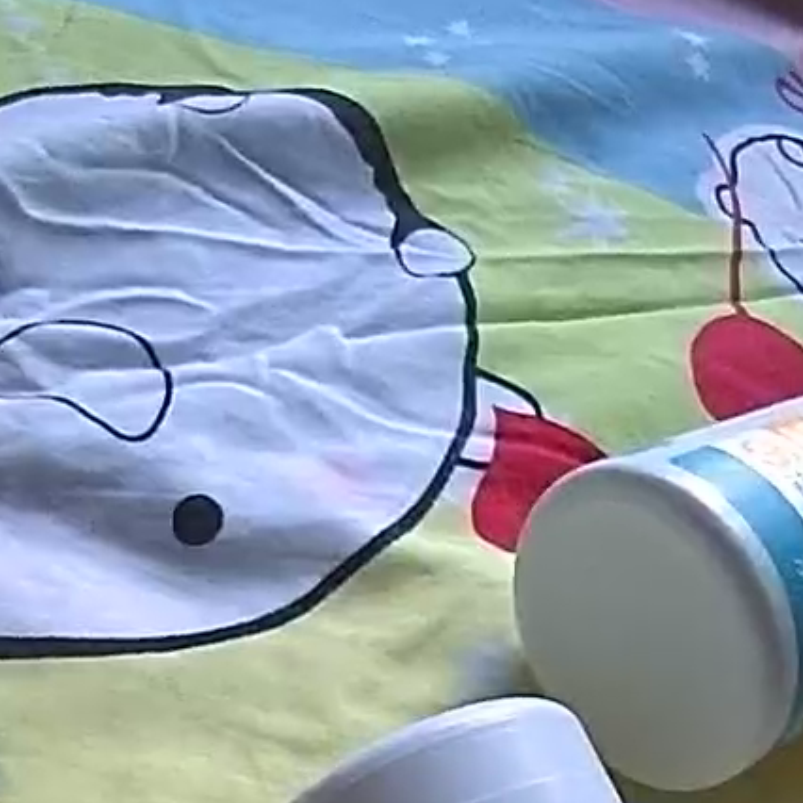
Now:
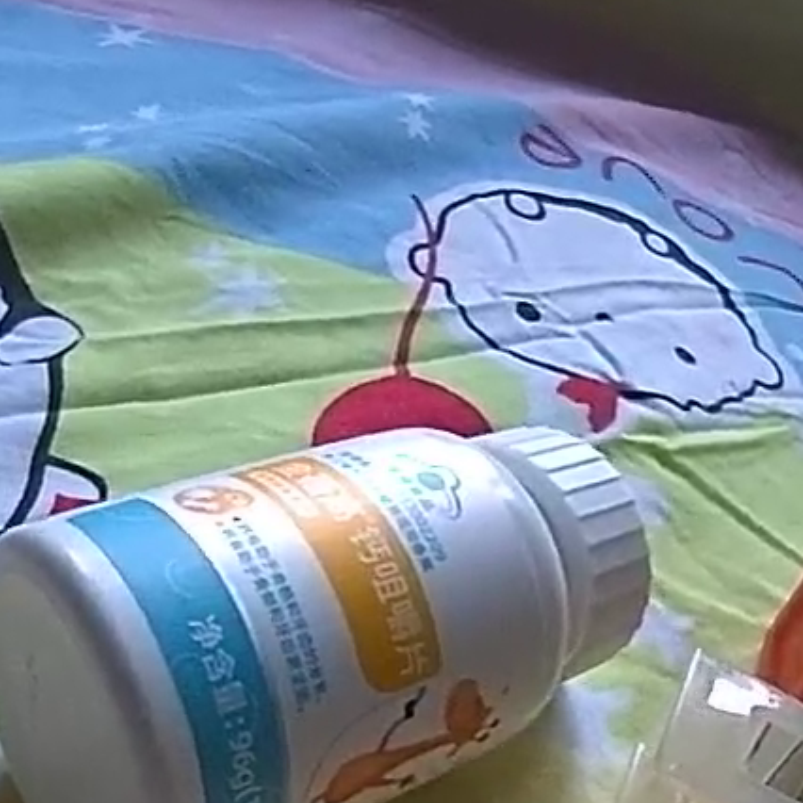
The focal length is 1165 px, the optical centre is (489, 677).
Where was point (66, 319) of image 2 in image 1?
[451, 234]
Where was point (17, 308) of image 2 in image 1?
[404, 218]
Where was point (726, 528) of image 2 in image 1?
out of view
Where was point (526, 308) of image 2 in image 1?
out of view
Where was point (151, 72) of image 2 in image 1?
out of view
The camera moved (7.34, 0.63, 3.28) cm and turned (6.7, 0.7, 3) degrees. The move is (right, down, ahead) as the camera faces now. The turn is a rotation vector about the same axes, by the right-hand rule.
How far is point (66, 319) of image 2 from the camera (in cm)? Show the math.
In image 1: (451, 234)
Lens distortion: too large to triangulate
Depth ≈ 22.6 cm
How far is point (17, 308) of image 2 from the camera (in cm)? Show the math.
In image 1: (404, 218)
Lens distortion: too large to triangulate
Depth ≈ 22.2 cm
